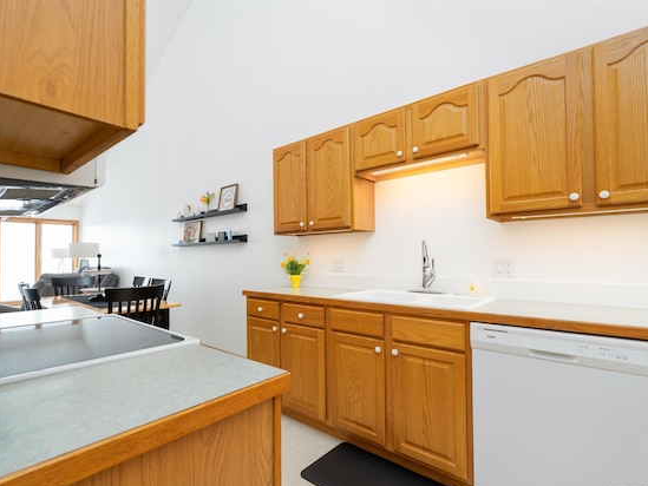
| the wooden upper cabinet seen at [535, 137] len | 2.1 ft |
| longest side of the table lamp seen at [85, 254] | 2.3 ft |
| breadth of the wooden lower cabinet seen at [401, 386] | 2.4 ft |
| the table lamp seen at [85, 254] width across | 1.0 ft |
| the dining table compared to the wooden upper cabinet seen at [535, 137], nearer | The wooden upper cabinet |
